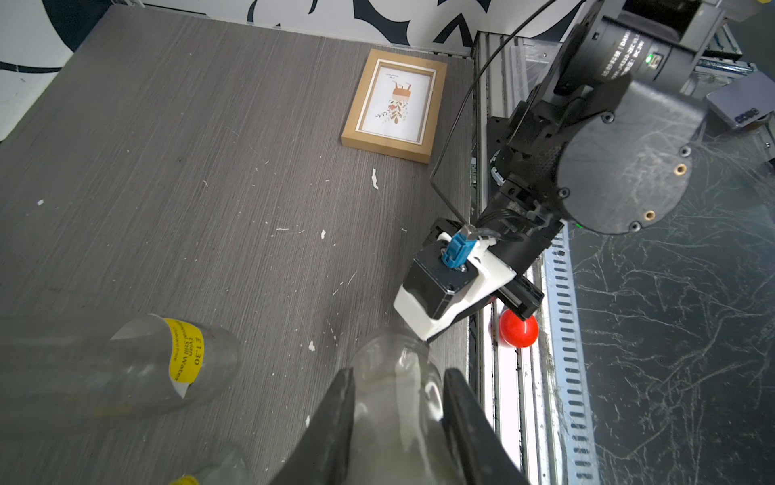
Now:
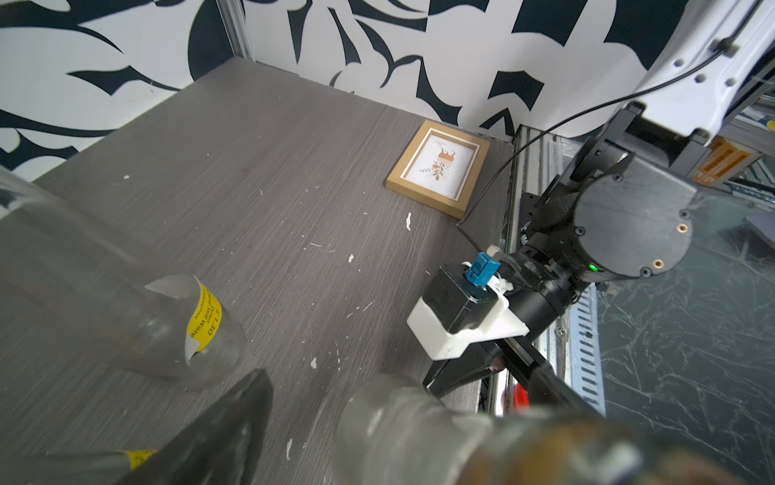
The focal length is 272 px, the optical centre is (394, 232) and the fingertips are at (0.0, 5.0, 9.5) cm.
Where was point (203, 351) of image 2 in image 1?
[196, 380]
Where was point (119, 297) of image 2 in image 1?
[69, 381]
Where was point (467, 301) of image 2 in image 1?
[445, 295]
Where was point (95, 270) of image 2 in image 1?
[20, 372]
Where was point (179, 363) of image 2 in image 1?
[174, 399]
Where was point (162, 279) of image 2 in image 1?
[122, 329]
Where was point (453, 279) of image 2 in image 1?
[428, 272]
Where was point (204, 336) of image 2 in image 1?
[192, 370]
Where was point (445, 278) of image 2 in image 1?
[420, 272]
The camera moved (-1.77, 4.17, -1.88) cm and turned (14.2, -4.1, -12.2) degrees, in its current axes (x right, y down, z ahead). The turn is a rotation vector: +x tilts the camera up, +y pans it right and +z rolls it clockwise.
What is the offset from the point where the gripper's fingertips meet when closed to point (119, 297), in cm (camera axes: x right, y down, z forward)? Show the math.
In image 1: (69, 381)
Lens distortion: small
Corrected for the turn = (69, 381) rotated by (-14.2, 4.1, 12.2) degrees = (40, 383)
Parallax in y = 383 − 297 = 86 px
Pixels from centre = 383 − 232 = 151 px
Depth = (focal length × move down − pixels from centre × move ahead) / parallax = (272 × 4.17 − 151 × (-1.88)) / 86 = (1134.24 − (-283.88)) / 86 = 1418.12 / 86 = 16.5 cm
Right of the camera ≈ -16.8 cm
Down from the camera ≈ 3.7 cm
From the fingertips = (right, down, depth) − fingertips = (-16.8, 3.7, 16.5) − (0.0, 5.0, 9.5) = (-16.8, -1.3, 7.0) cm
Would the fingertips close on that exact spot? no
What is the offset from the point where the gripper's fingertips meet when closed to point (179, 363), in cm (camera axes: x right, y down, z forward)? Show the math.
In image 1: (174, 399)
Lens distortion: small
Corrected for the turn = (174, 399) rotated by (-14.2, 4.1, 12.2) degrees = (129, 435)
Parallax in y = 435 − 363 = 72 px
Pixels from centre = 435 − 232 = 203 px
Depth = (focal length × move down − pixels from centre × move ahead) / parallax = (272 × 4.17 − 203 × (-1.88)) / 72 = (1134.24 − (-381.64)) / 72 = 1515.88 / 72 = 21.1 cm
Right of the camera ≈ -16.9 cm
Down from the camera ≈ 9.5 cm
From the fingertips = (right, down, depth) − fingertips = (-16.9, 9.5, 21.1) − (0.0, 5.0, 9.5) = (-16.9, 4.5, 11.6) cm
Would the fingertips close on that exact spot? no
